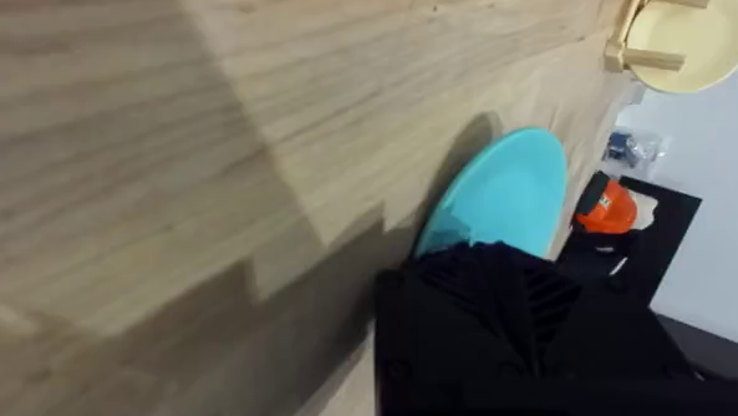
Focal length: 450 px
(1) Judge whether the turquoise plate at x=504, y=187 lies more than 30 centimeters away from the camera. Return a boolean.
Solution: False
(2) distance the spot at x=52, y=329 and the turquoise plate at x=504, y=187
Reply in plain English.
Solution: It comes to 17.6 centimeters.
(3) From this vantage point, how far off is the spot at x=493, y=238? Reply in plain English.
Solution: Roughly 21.1 centimeters.
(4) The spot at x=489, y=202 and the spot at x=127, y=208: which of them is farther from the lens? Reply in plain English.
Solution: The spot at x=489, y=202 is more distant.
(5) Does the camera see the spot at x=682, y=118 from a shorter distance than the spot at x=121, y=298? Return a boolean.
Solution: False
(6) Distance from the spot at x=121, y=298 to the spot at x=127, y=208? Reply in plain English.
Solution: Approximately 1.6 centimeters.
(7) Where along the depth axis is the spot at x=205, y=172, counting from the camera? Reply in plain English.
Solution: Its depth is about 8.2 centimeters.
